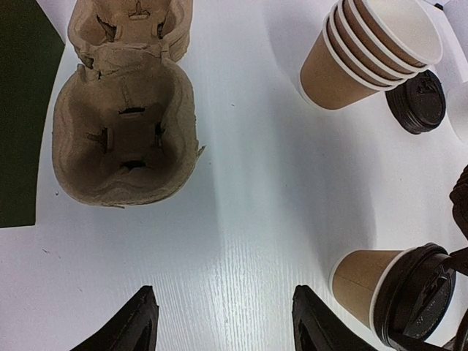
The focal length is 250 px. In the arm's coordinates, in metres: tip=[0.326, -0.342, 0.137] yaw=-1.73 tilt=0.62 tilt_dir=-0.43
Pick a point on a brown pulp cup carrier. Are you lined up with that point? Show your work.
Brown pulp cup carrier: at (126, 142)
Where the gripper would land if lowered vertically: (200, 249)
Offset right in the image: about -0.065 m
Offset up in the image: about 0.090 m
Image right, in the arm's axes = (cos(yaw), sin(yaw)) = (cos(-1.73), sin(-1.73)) = (-0.159, -0.987)
Image up, in the arm's axes = (-sin(yaw), cos(yaw)) = (0.987, -0.159)
Move = offset right * image right + offset up * image up = -0.065 * (-0.159, -0.987) + 0.090 * (0.987, -0.159) = (0.099, 0.050) m
Target = tip + move = (0.326, -0.342) + (0.099, 0.050) = (0.425, -0.292) m
Length of the move = sqrt(0.099^2 + 0.050^2) = 0.111 m
Lined up (within 0.02 m)? 0.111 >= 0.02, so no
